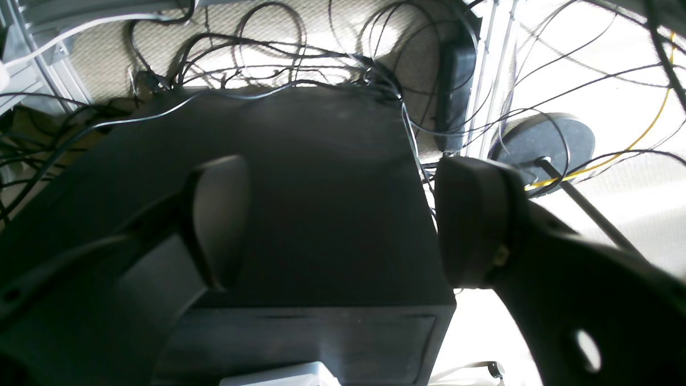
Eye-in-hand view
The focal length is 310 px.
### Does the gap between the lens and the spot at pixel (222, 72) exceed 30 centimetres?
yes

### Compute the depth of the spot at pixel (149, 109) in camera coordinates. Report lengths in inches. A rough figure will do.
21 inches

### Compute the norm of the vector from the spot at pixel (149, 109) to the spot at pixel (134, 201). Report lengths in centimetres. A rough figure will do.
26 centimetres

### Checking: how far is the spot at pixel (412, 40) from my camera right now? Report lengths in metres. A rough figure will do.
0.56 metres

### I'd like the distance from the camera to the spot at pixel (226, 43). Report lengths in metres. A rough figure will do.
0.57 metres

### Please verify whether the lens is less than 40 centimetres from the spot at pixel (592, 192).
no

